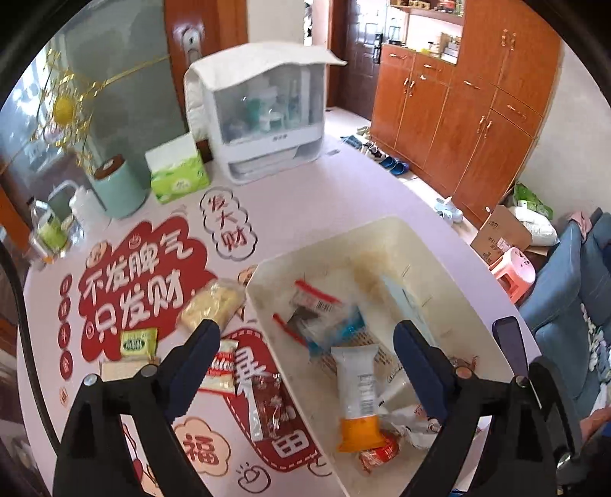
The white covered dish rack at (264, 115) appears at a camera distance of 15.9 inches.
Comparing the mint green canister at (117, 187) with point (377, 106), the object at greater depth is point (377, 106).
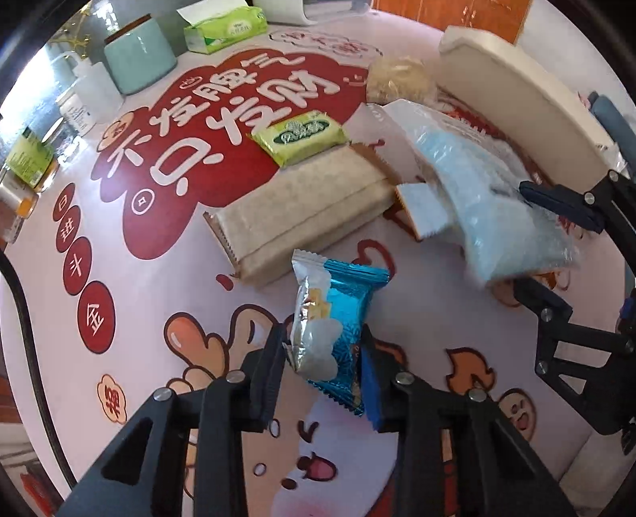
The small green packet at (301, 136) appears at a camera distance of 6.4 inches.
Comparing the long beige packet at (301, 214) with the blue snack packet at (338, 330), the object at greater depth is the long beige packet.
